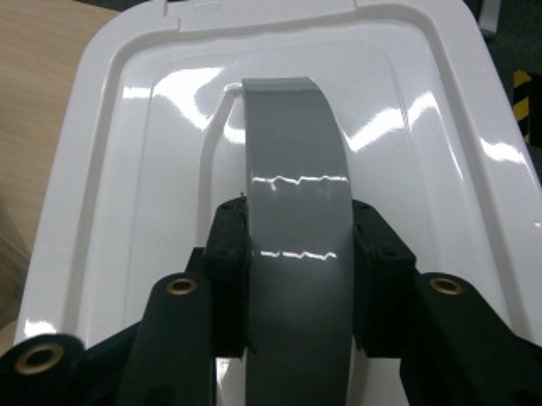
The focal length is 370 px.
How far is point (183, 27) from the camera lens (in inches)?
6.81

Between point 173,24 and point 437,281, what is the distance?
6.43 inches

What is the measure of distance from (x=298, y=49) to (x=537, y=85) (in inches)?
60.04

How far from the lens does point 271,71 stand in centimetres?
16.8

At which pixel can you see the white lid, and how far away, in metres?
[146,134], 0.161 metres

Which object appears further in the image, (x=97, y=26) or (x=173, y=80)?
(x=97, y=26)

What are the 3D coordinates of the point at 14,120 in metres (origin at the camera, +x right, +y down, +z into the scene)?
(-0.233, -0.075, 0.325)

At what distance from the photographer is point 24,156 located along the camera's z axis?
12.09 inches

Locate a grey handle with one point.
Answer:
(295,178)

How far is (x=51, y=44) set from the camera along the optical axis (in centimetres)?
37.7

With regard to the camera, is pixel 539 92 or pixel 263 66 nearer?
pixel 263 66

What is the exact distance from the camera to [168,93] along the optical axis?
0.553 ft

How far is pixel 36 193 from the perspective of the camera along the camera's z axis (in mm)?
289

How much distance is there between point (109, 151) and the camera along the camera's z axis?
0.16 m

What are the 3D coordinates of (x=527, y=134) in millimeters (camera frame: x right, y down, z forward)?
(833, -223, 1211)

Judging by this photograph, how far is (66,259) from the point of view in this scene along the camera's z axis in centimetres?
12.0

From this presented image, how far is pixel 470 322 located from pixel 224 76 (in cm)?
14.4

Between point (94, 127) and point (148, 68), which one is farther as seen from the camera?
point (148, 68)

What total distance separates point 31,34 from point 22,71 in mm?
58
